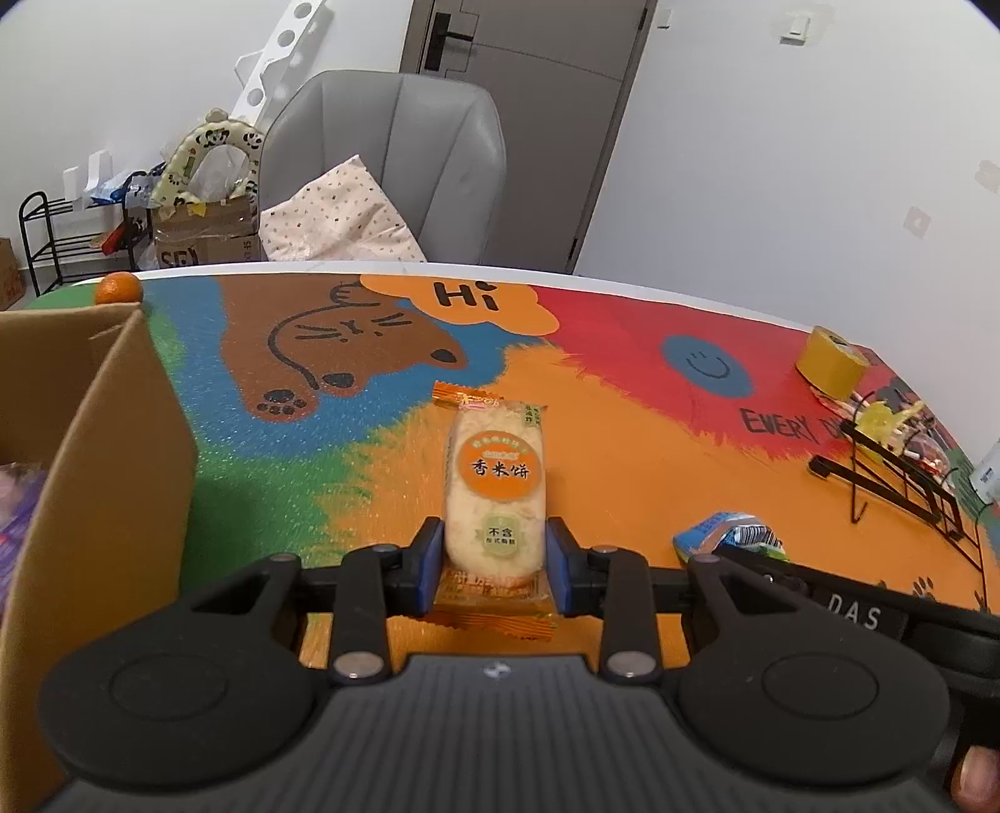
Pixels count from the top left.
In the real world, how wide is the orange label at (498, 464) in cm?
2.9 cm

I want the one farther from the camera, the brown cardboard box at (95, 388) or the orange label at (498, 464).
the orange label

